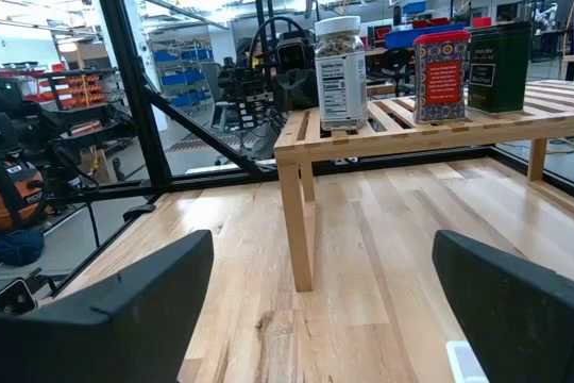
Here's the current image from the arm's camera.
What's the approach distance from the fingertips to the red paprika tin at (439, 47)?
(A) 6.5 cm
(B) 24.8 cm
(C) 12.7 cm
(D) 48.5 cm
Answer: (B)
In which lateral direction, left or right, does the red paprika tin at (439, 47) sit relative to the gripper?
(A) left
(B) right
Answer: (B)
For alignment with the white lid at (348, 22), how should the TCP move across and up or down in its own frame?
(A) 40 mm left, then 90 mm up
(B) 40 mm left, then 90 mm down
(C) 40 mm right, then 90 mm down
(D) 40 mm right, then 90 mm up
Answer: (D)
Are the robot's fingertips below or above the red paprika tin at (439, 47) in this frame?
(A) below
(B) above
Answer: (A)
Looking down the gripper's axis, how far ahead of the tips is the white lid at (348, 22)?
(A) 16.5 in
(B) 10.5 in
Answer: (B)
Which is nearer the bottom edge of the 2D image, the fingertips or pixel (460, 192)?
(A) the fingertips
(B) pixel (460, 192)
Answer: (A)
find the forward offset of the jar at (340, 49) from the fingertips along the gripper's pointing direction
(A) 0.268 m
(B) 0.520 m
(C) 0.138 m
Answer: (A)
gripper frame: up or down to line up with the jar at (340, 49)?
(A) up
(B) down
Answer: (A)
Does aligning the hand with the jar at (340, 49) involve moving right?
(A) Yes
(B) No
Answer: (A)
